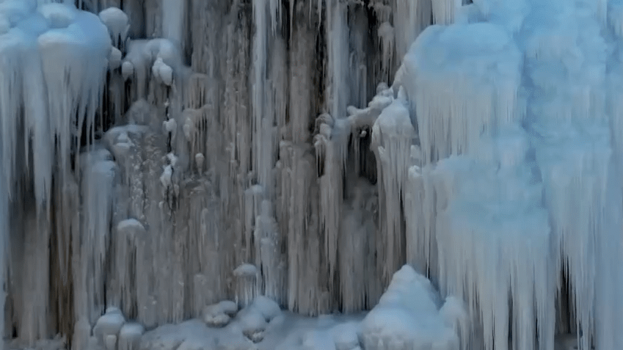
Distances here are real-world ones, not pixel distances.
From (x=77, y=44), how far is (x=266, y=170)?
4.84 ft

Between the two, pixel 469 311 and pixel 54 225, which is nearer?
pixel 469 311

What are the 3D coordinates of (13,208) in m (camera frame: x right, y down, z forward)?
(-1.95, 0.21, 6.58)

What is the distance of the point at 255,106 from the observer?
653 cm

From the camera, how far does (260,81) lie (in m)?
6.52

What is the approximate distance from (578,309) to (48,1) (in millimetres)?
4059

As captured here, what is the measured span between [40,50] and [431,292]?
293 centimetres

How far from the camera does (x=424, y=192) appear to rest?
5.68 meters

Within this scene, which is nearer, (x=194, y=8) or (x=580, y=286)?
(x=580, y=286)

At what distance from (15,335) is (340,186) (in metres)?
2.42

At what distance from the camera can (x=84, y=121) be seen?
6.57 m

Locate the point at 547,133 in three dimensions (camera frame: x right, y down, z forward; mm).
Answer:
(1456, -256, 5551)

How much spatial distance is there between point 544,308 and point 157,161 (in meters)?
2.88

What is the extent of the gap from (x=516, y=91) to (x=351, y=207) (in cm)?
151

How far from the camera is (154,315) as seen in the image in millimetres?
6586

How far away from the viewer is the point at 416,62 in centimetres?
580

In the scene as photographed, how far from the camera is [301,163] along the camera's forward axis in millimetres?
6470

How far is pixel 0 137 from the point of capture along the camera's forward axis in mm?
6308

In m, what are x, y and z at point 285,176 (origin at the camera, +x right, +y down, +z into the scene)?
(-0.16, 0.01, 6.50)

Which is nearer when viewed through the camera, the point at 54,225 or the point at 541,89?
the point at 541,89

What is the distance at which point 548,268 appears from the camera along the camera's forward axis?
5383 millimetres
